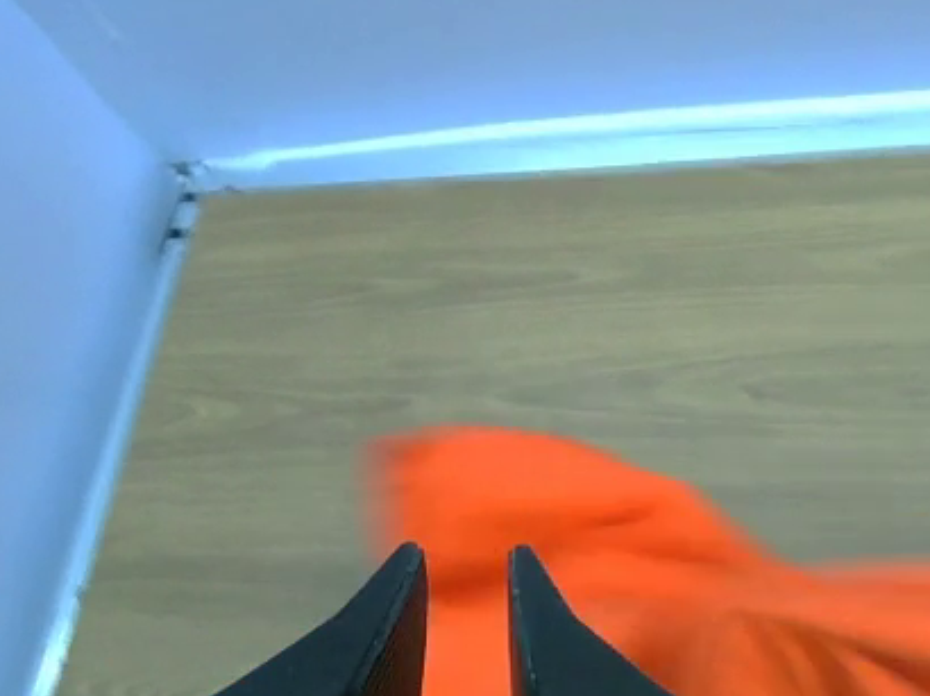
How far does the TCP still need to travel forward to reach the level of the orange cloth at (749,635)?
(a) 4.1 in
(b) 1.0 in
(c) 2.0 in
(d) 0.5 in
a
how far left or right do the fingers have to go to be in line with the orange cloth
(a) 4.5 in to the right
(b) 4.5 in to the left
a
